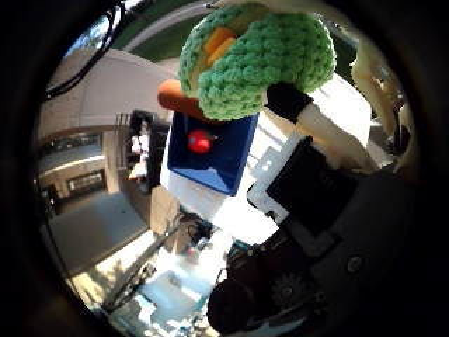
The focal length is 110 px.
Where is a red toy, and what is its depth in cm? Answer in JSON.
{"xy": [201, 142], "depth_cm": 29.6}
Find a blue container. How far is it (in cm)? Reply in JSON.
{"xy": [218, 164], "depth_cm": 36.3}
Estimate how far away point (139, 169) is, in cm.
62.8
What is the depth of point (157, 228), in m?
2.236
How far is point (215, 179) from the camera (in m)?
0.313
